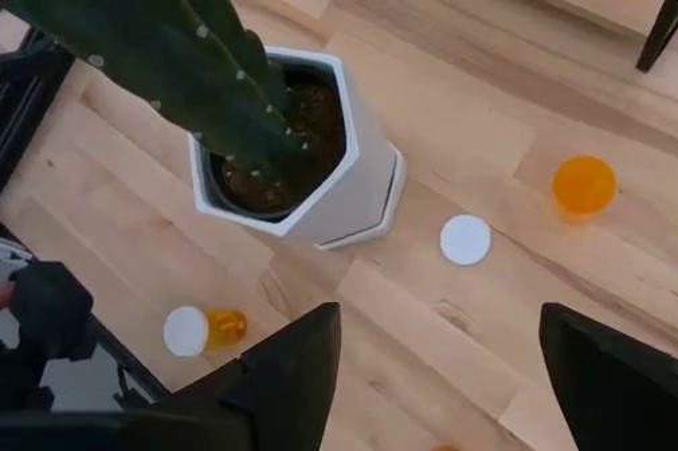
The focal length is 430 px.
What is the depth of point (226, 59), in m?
0.190
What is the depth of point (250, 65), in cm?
22.4
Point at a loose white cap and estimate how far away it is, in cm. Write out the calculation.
Position in the image: (463, 242)
Edges: (439, 240), (492, 240)
Span in pixels = 492 - 439 = 53 px
Real span ≈ 4.7 cm
Distance = focal length · real span / span in pixels = 430 · 4.7 / 53 = 38.1 cm
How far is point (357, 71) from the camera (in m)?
0.444
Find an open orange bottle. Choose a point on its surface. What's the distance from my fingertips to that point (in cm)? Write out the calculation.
Where the fingertips would meet: at (446, 318), depth ≈ 10.9 cm
Open orange bottle: at (582, 184), depth ≈ 30.7 cm
Forward = object depth - fingertip depth = 30.7 - 10.9 = 19.8 cm
Right of the fingertips ≈ 11.6 cm
Down from the fingertips ≈ -6.1 cm
Total distance = √(forward² + right² + down²) = √(19.8² + 11.6² + (-6.1)²) = 23.7 cm
